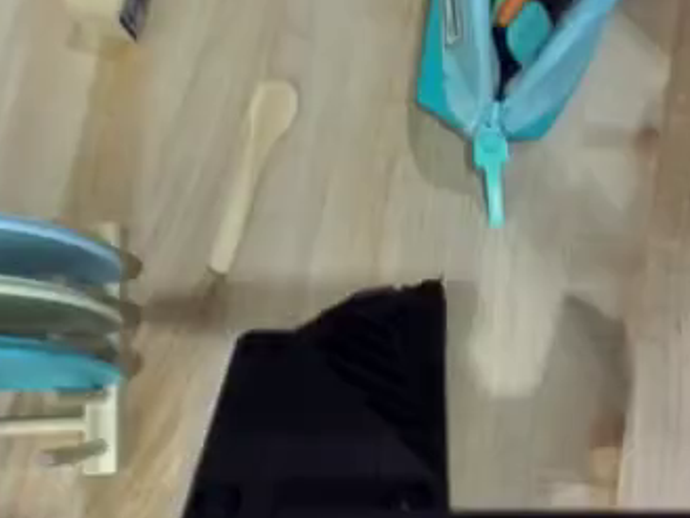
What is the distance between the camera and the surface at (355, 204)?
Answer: 42.4 cm.
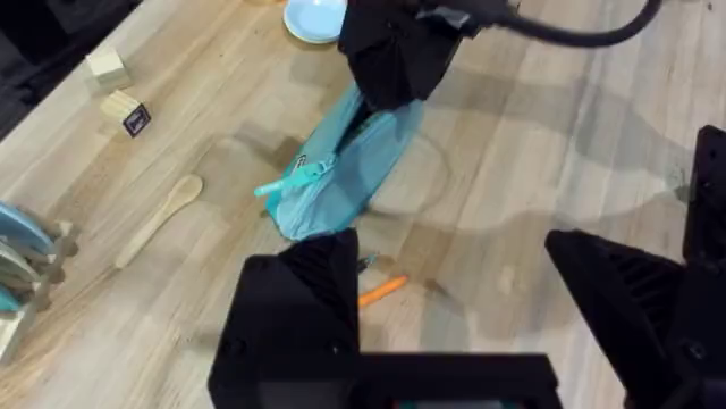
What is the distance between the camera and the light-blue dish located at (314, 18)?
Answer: 51.3 cm.
